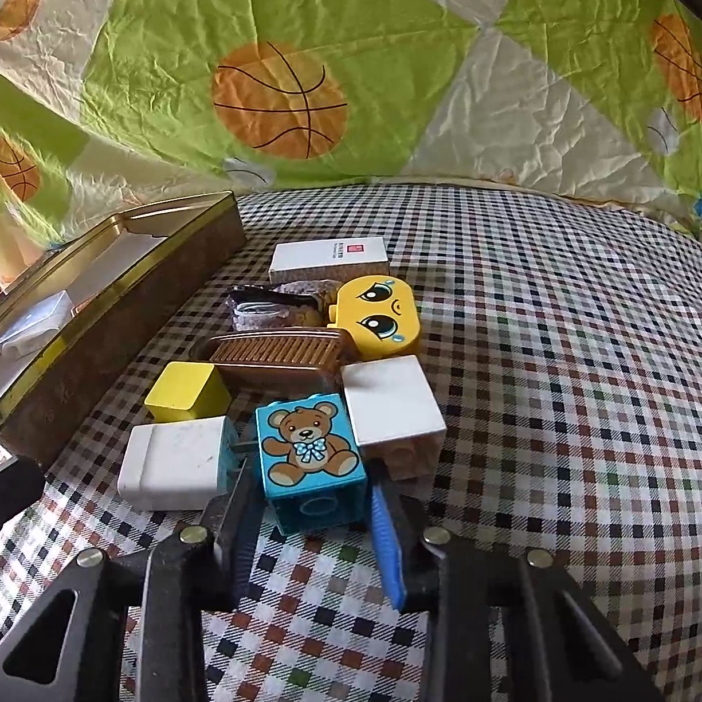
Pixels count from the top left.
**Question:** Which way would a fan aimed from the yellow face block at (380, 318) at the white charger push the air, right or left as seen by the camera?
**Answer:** left

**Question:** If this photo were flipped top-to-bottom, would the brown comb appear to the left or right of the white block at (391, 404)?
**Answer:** left

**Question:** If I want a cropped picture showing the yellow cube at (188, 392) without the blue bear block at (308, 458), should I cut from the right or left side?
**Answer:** right

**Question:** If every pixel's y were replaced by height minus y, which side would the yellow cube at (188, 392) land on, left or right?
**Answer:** left

